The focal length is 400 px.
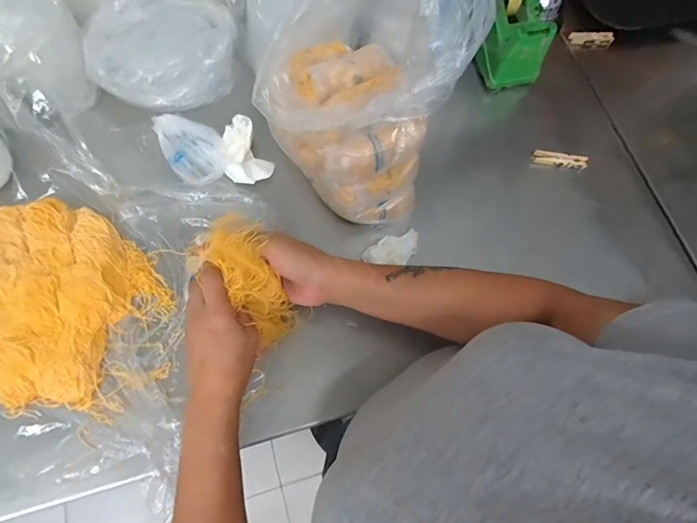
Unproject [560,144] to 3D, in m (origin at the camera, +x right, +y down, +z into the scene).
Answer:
(0.309, -0.171, 0.581)

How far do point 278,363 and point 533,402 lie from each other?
30.9cm

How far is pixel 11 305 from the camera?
44.9 centimetres

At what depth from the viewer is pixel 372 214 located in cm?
49.5

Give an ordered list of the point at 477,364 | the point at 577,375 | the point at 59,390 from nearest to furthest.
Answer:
the point at 577,375
the point at 477,364
the point at 59,390

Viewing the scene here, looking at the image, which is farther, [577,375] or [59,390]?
[59,390]

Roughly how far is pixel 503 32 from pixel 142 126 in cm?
51.8

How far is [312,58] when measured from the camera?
1.616 feet

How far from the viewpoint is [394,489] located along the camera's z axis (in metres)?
0.226

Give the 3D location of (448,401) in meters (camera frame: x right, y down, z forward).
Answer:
(0.064, 0.089, 0.254)

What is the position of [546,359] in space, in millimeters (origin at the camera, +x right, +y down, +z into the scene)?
(121, 60, 244)

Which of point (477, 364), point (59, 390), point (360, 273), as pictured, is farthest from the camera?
point (59, 390)

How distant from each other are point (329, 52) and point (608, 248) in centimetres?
46.3

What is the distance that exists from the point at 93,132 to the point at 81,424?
1.201 ft

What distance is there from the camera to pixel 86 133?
529 mm

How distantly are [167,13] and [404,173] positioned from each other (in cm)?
35.7

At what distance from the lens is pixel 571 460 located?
194 millimetres

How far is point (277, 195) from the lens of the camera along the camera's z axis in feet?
1.794

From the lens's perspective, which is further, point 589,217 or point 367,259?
point 589,217

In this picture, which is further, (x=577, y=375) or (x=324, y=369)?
(x=324, y=369)

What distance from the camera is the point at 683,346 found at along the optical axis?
0.230m

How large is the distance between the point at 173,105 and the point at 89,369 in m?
0.341

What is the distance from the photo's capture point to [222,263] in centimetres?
39.2
